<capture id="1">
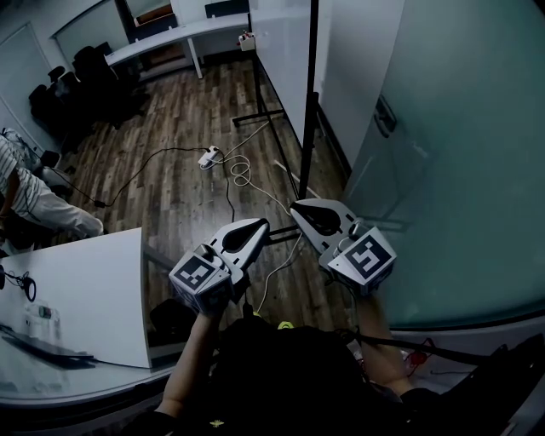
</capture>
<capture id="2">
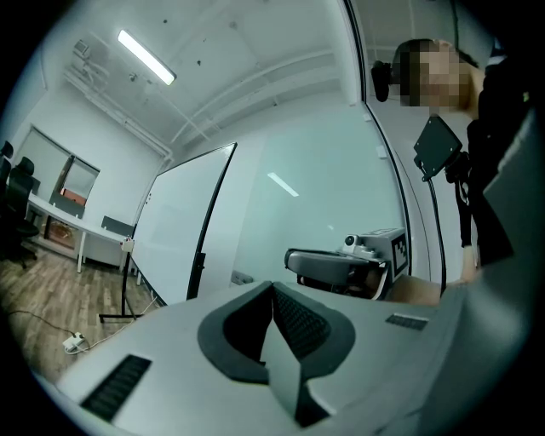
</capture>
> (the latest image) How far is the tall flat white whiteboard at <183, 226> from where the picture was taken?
56.8 cm.
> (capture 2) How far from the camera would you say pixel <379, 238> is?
14.9 cm.
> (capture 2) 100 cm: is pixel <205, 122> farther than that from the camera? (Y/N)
Y.
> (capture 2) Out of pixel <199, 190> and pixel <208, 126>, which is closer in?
Pixel <199, 190>.
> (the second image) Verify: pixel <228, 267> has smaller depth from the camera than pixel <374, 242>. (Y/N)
N.
